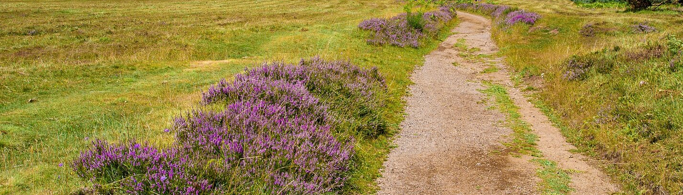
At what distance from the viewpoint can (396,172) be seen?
6.02 m

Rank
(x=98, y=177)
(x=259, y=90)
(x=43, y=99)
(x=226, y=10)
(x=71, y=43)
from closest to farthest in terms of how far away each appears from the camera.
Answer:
1. (x=98, y=177)
2. (x=259, y=90)
3. (x=43, y=99)
4. (x=71, y=43)
5. (x=226, y=10)

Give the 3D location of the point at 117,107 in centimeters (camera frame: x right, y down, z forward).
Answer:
(-408, 17, 817)

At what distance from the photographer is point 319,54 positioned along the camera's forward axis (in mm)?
12831

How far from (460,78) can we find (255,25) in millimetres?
14520

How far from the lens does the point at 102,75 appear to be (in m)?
11.2

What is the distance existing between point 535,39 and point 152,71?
14937 mm

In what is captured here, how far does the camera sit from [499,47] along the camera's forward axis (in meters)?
18.1

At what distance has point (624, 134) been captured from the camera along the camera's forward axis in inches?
262

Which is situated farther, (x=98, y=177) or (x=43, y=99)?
(x=43, y=99)

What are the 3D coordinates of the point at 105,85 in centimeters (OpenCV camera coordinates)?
(-537, -27, 1021)

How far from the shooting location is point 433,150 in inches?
267

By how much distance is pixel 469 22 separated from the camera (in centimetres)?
3080

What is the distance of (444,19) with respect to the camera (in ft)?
91.8

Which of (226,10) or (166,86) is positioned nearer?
(166,86)

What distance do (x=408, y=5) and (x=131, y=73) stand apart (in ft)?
63.6

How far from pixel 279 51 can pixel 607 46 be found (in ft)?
35.0

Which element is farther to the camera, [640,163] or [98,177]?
[640,163]

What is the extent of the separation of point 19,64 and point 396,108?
11.0 metres

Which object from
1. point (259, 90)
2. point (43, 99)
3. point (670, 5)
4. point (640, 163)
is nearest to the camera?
point (640, 163)

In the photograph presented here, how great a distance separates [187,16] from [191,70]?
2025 centimetres

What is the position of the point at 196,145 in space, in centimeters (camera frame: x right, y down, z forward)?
(-169, 56, 522)

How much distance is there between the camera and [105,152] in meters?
4.57
